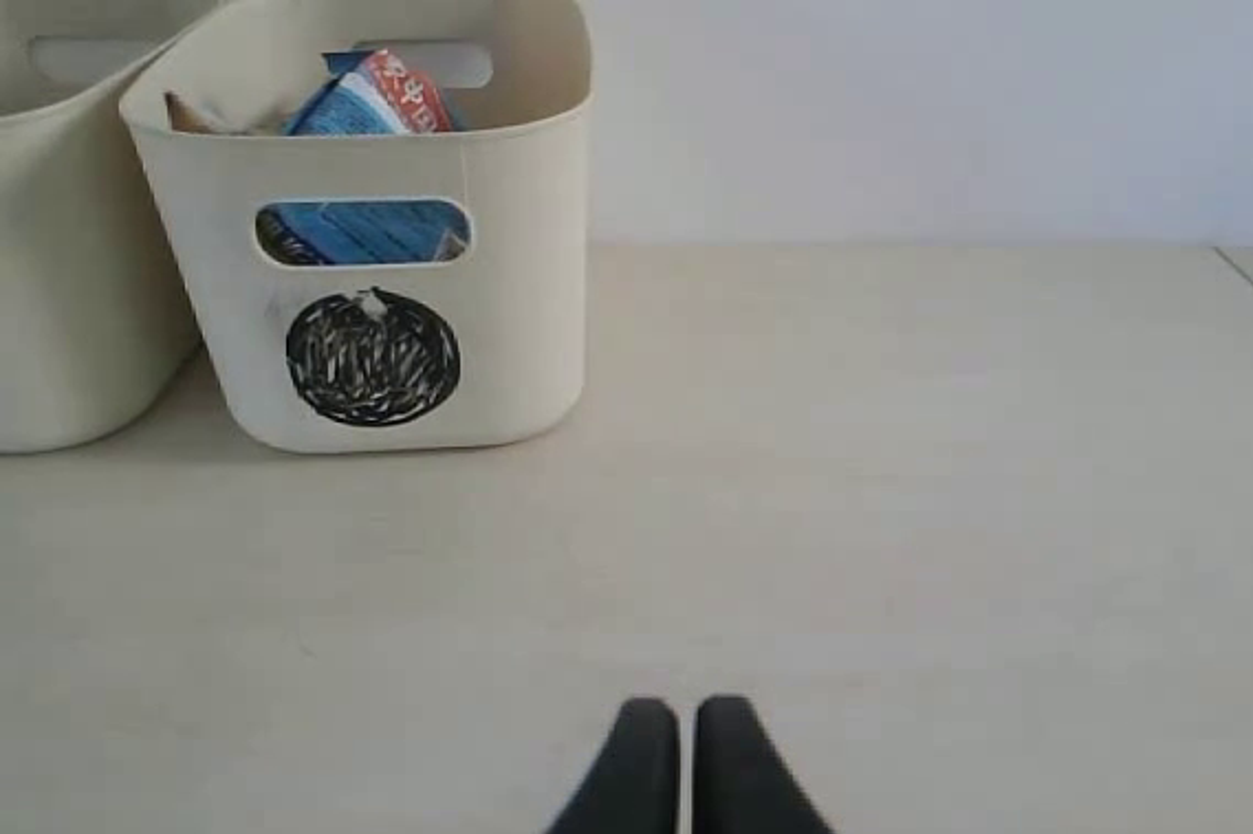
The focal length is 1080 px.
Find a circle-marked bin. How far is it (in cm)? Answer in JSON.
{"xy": [481, 328], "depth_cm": 43.7}
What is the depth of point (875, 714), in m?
0.355
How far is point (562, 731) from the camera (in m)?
0.347
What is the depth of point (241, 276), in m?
0.412
